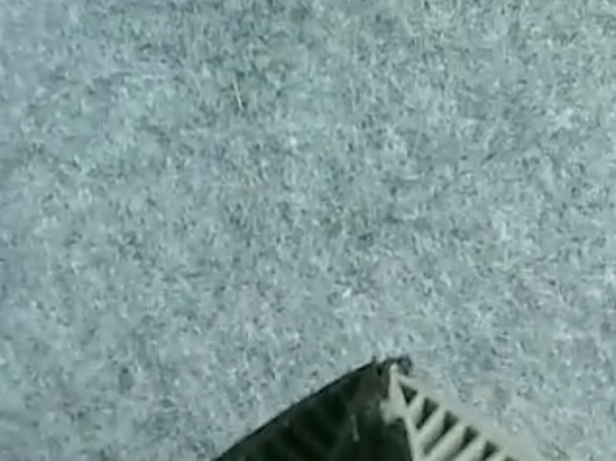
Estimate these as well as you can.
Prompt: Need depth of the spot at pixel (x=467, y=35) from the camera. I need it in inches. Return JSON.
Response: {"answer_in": 6.8}

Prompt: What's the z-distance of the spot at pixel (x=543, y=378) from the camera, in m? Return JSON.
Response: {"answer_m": 0.167}

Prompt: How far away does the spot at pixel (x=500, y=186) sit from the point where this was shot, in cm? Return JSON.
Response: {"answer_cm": 17.0}

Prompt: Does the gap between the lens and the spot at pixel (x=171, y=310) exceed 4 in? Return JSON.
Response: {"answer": true}

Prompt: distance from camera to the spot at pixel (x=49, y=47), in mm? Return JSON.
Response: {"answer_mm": 185}

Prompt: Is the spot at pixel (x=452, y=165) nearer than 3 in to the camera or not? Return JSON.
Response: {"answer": false}

